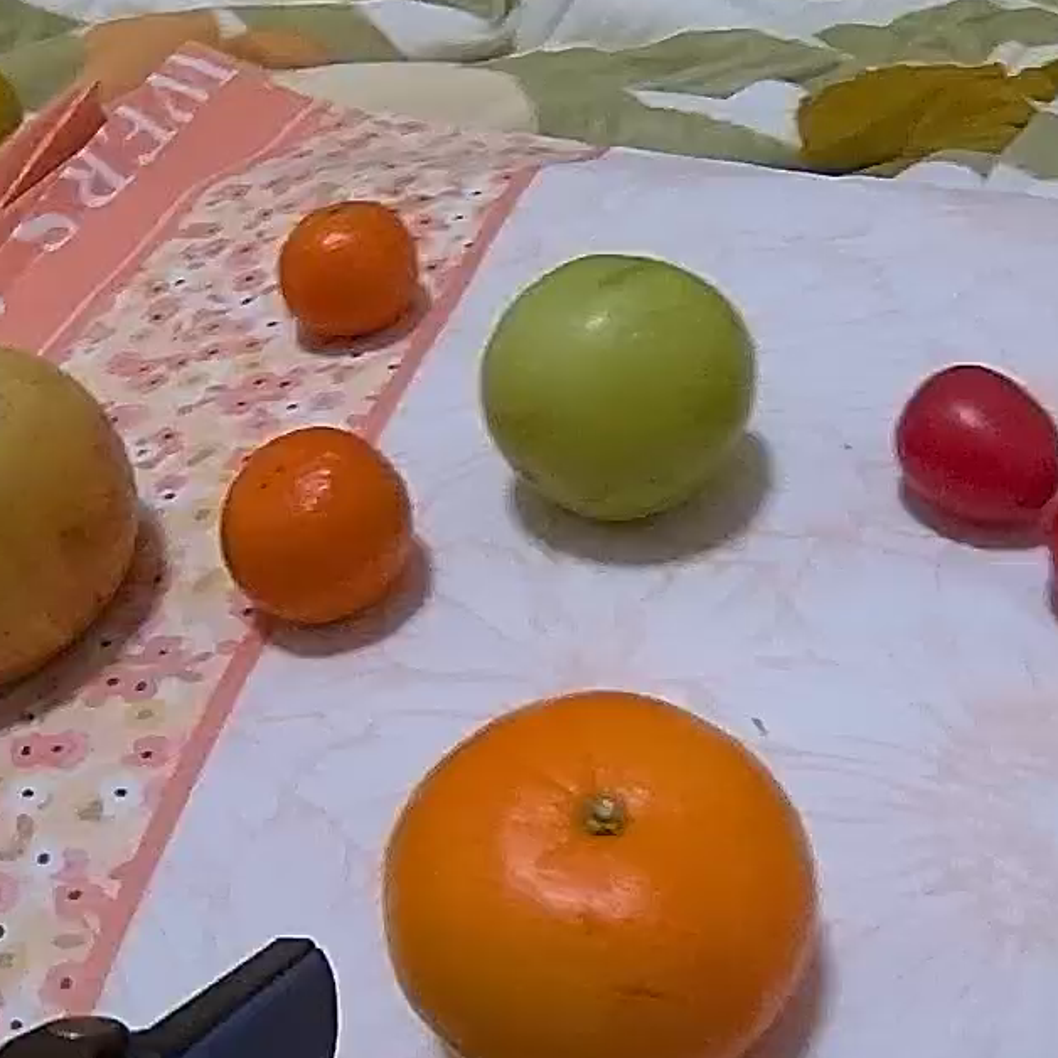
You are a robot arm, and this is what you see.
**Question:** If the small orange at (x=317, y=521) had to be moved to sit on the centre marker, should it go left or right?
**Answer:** right

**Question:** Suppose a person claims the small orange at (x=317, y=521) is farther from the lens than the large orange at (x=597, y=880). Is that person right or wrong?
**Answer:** right

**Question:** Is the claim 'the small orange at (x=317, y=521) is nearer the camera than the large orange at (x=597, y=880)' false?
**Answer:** yes

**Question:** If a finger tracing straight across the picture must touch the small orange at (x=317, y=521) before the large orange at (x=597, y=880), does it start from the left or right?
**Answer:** left

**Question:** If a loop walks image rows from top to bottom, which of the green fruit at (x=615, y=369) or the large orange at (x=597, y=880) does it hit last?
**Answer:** the large orange

